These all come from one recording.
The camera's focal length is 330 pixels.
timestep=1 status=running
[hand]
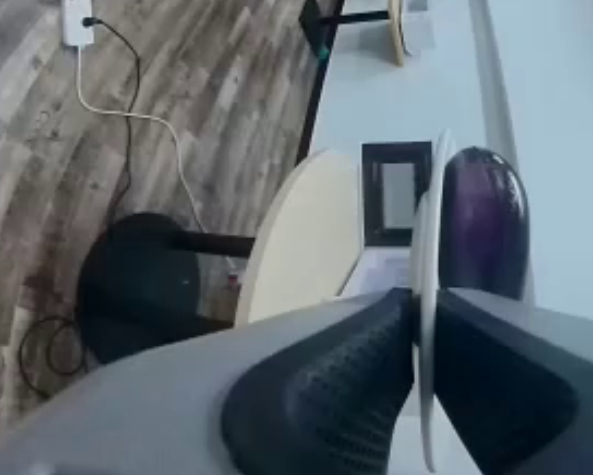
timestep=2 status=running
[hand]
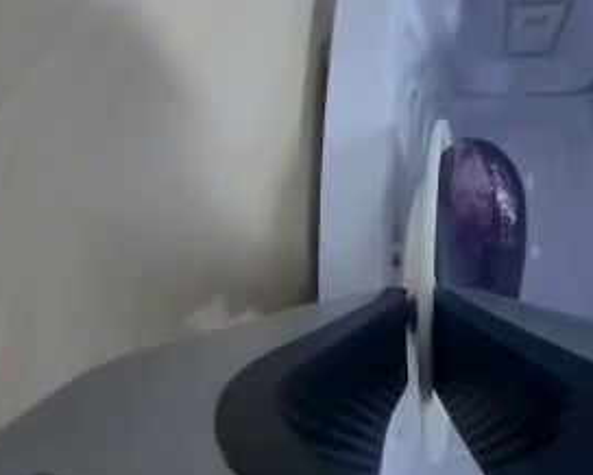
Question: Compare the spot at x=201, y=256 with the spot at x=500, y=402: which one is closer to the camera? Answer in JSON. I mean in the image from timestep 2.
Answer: {"estimate": "spot at x=500, y=402"}

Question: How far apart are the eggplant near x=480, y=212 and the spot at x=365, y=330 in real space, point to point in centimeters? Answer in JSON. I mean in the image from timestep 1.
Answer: {"estimate_cm": 6.8}

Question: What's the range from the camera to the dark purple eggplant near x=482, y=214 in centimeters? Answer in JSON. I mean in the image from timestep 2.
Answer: {"estimate_cm": 11.7}

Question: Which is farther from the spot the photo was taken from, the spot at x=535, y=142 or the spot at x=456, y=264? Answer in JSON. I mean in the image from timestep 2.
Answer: {"estimate": "spot at x=535, y=142"}

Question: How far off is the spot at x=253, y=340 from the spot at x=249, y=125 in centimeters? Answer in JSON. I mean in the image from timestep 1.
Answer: {"estimate_cm": 184.1}

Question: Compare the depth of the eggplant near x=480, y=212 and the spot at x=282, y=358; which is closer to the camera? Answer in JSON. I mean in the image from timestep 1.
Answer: {"estimate": "spot at x=282, y=358"}

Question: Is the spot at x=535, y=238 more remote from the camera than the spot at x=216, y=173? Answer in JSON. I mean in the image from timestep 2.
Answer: {"estimate": true}

